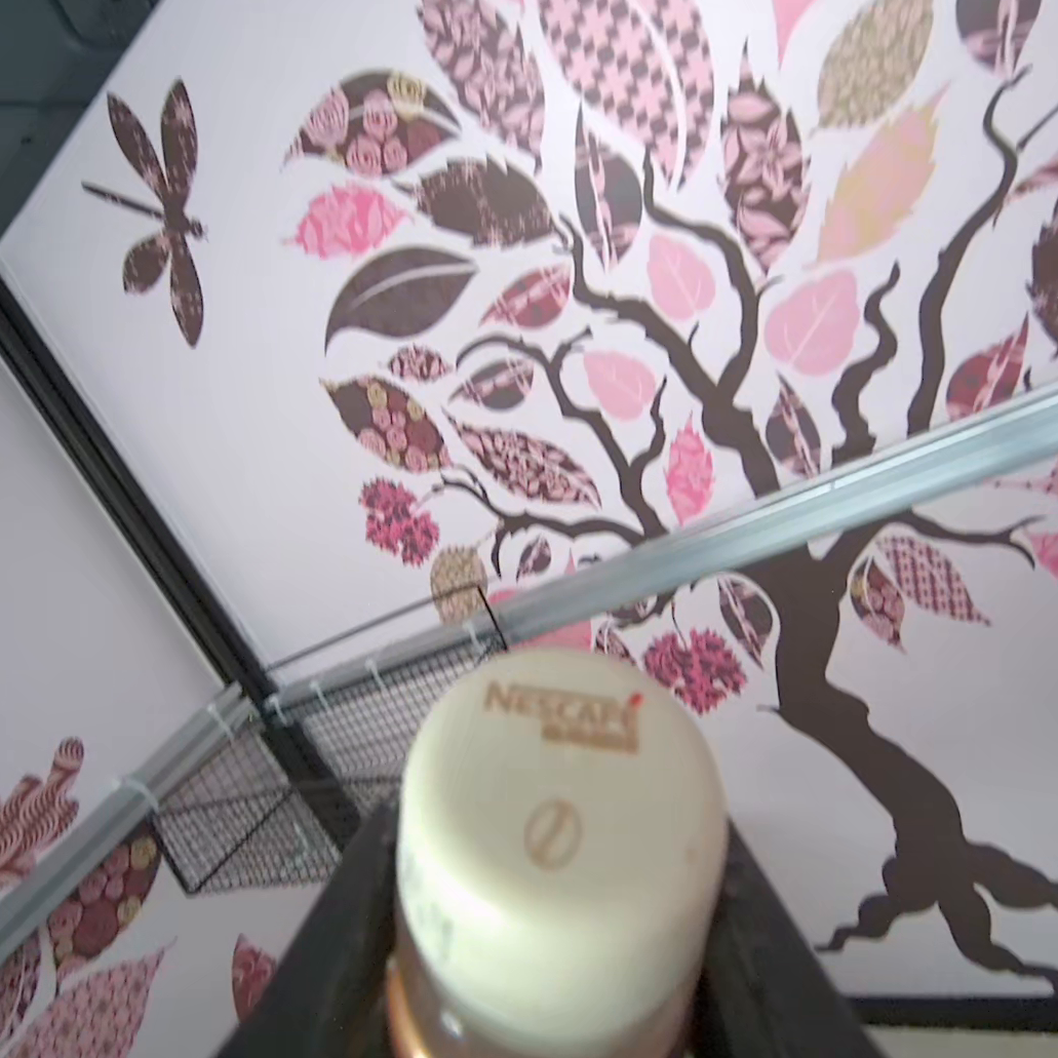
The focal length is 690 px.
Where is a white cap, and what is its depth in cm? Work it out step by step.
Position in the image: (562, 838)
Opposite edges: (399, 832), (721, 878)
Span in pixels = sqrt((721 - 399)^2 + (878 - 832)^2) = 325 px
Real span ≈ 3.2 cm
Depth = focal length * real span / span in pixels = 690 * 3.2 / 325 = 6.8 cm
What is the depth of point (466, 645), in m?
0.607
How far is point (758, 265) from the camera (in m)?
0.438
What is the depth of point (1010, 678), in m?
0.484
